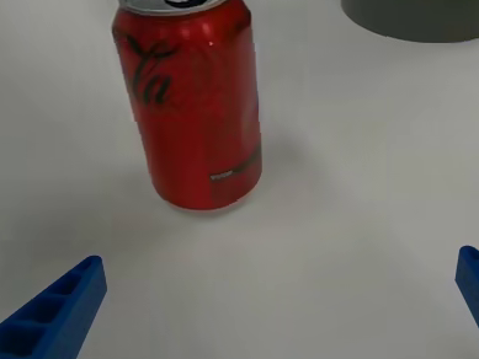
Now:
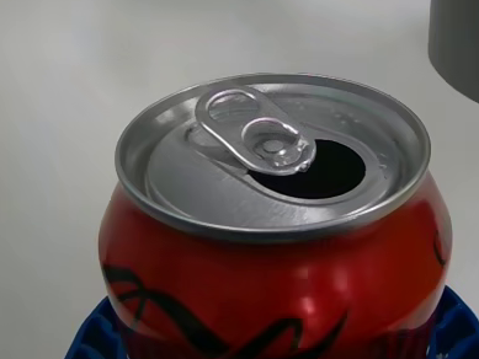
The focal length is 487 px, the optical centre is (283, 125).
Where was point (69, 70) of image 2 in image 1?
[66, 12]
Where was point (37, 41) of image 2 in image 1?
out of view
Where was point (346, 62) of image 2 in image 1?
[278, 8]
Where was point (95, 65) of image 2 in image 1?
[86, 9]
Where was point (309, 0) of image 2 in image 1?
out of view
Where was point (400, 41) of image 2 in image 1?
out of view
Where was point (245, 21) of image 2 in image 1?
out of view
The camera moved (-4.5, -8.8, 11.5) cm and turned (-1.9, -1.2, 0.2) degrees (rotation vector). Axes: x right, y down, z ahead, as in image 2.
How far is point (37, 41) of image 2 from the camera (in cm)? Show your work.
Match in image 1: out of view, so can't triangulate
Estimated depth ~ 41.1 cm
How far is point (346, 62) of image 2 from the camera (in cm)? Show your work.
Match in image 1: (278, 8)
Lens distortion: small
Without the rotation = (278, 8) rotated by (1.9, 1.2, -0.2) degrees = (288, -9)
Shift in y = -9 - 62 = -71 px
Pixels from centre = -9 - 125 = -134 px
Depth = (focal length * move down - pixels from centre * move ahead) / shift = (487 * (-8.8) - (-134) * 11.5) / (-71) = (-4285.6 - (-1541)) / (-71) = -2744.6 / (-71) = 38.7 cm
